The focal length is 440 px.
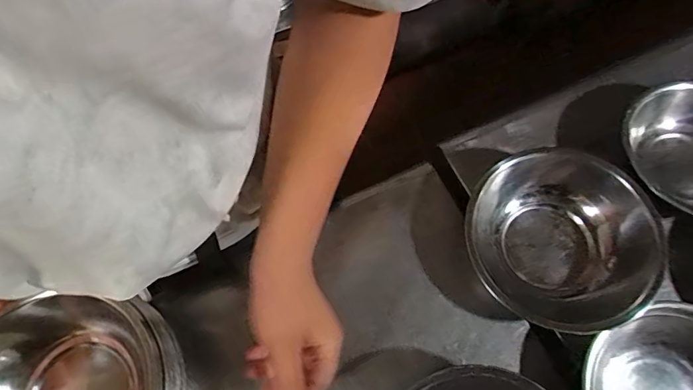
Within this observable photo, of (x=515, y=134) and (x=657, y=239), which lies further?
(x=515, y=134)

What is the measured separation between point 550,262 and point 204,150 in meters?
0.395

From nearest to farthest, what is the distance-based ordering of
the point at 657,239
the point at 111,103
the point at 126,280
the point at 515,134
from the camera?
the point at 111,103 < the point at 126,280 < the point at 657,239 < the point at 515,134

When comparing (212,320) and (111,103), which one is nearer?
(111,103)

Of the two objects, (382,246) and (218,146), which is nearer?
(218,146)

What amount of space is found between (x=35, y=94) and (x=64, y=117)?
19 mm

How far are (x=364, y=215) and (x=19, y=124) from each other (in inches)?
14.35

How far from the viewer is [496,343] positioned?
0.458 meters

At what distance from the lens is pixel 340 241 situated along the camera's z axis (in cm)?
50.2

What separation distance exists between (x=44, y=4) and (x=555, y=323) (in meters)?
0.456

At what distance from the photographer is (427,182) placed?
52.1 centimetres

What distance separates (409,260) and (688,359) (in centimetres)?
29.8

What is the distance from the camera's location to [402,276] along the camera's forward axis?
490mm

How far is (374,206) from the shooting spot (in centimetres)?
51.6

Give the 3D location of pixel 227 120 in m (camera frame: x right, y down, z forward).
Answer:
(-0.079, -0.049, 0.293)

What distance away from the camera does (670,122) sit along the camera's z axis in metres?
0.532

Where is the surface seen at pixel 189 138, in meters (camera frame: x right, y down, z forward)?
(-0.103, -0.037, 0.290)

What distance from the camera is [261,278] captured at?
14.94 inches

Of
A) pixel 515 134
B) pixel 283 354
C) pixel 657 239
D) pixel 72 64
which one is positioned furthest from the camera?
pixel 515 134

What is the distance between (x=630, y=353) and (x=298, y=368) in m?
0.345

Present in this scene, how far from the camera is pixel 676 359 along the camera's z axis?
458mm

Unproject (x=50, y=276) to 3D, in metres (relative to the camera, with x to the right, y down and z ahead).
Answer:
(-0.209, 0.057, 0.312)

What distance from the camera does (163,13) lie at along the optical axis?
0.173 metres
